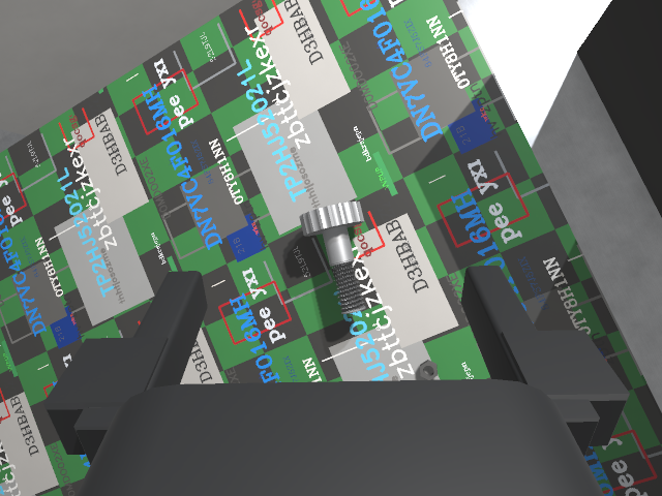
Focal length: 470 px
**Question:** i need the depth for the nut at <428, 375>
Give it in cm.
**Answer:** 36.8 cm

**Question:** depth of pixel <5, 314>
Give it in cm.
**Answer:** 47.0 cm

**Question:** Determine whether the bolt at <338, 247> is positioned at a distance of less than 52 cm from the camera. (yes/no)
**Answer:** yes

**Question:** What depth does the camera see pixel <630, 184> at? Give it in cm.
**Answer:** 104.3 cm

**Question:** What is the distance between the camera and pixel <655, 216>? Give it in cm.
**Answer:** 103.3 cm

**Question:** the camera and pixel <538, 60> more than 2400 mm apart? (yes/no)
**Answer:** no

